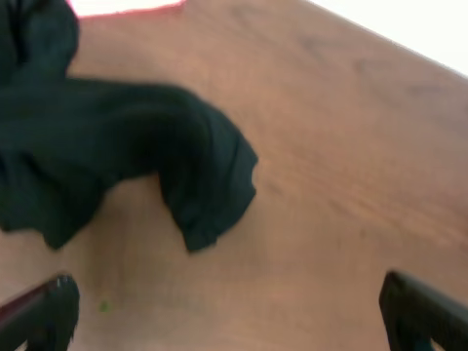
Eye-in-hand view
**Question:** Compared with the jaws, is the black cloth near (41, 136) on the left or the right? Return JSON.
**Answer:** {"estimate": "left"}

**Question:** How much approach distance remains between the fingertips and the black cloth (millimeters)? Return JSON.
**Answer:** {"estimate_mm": 134}

